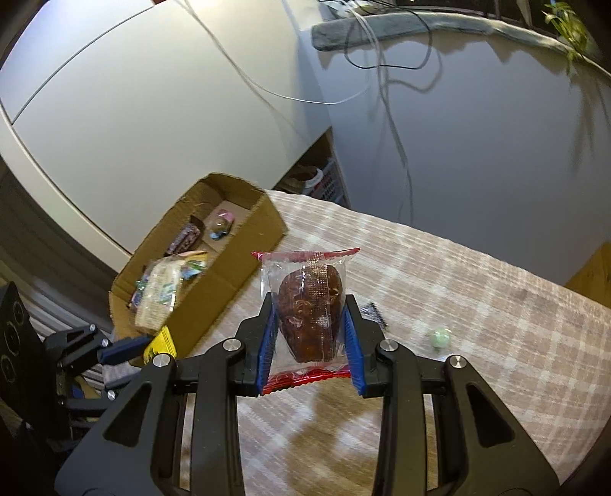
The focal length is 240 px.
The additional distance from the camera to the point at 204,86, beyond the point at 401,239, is 11.0 cm.
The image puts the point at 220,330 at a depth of 24.3 cm.
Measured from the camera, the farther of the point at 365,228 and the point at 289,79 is the point at 289,79.
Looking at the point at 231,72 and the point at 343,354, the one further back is the point at 231,72.
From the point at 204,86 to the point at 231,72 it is 6.9 cm.
